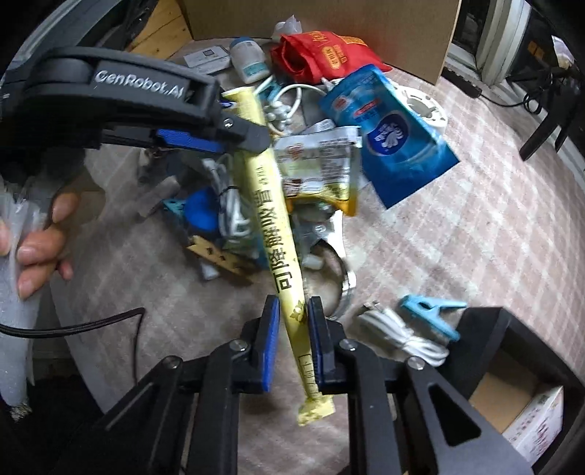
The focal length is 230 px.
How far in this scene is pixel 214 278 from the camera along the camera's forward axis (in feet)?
0.600

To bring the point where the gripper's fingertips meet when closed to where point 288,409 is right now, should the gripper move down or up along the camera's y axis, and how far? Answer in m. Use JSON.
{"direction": "down", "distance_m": 0.098}

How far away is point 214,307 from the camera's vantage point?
17.7cm

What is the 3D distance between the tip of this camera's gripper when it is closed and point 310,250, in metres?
0.052

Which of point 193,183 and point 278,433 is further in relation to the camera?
point 193,183

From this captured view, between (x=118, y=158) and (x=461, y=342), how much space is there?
472 millimetres

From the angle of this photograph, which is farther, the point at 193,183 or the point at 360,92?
the point at 193,183

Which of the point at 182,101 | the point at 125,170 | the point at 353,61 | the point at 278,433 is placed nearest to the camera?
the point at 182,101

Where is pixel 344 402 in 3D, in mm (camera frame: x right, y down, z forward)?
(40, 124, 140)

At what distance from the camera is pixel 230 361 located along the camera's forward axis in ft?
0.233

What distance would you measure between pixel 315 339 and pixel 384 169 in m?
0.130

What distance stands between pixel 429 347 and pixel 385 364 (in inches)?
3.64

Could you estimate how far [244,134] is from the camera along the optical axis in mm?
113

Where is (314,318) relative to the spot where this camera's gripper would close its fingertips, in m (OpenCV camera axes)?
(0.009, 0.000, -0.025)

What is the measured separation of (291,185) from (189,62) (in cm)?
28.1

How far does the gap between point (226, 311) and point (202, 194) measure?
10.0 cm

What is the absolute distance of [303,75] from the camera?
0.199 m

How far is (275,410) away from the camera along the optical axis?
147 mm

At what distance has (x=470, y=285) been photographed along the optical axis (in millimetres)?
142

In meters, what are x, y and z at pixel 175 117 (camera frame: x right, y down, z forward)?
(-0.046, -0.049, 0.070)

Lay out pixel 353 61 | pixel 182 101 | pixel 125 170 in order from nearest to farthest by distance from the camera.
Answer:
pixel 182 101, pixel 353 61, pixel 125 170

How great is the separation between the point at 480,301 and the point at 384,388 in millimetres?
152

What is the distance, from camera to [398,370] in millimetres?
68

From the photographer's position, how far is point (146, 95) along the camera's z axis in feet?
0.176

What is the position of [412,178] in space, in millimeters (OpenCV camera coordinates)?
(85, -46, 140)

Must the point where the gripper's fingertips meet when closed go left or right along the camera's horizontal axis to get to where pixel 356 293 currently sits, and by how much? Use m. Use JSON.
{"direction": "right", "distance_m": 0.046}
